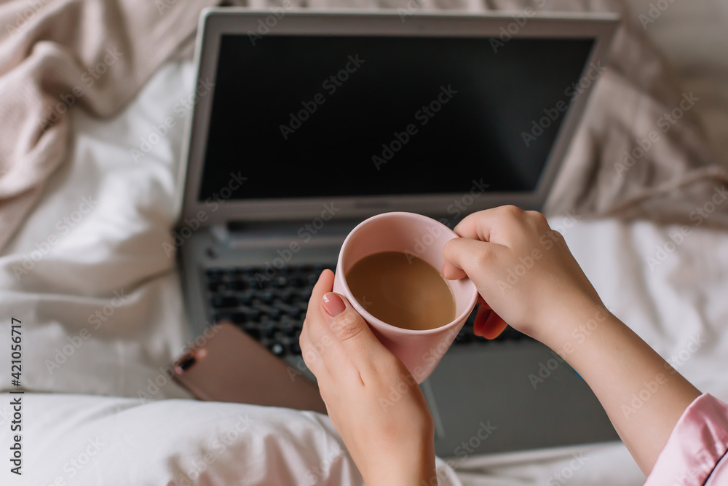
A string stretched from the laptop keyboard at (284,305) to the black laptop screen at (388,114) would measure 17.2 cm.
A string stretched from the laptop at (385,154) to the smartphone at (244,374) would measure 21.5 cm.
Side to side, the width of the pink ceramic mug is about 9.4 cm.
The real width of the laptop is roughly 41.3 cm.
Of the black laptop screen at (388,114) and the pink ceramic mug, the one with the larger depth is the black laptop screen.
